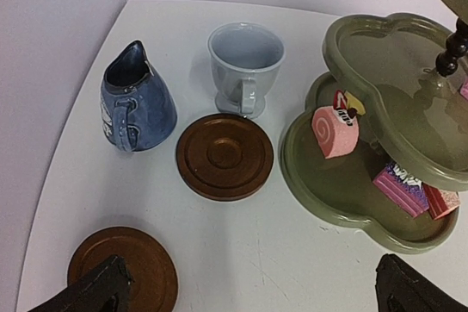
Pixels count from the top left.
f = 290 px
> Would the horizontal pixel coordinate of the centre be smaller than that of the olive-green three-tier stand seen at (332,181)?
yes
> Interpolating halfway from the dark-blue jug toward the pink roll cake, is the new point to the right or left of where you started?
right
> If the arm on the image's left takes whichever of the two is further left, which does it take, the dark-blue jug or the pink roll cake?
the dark-blue jug
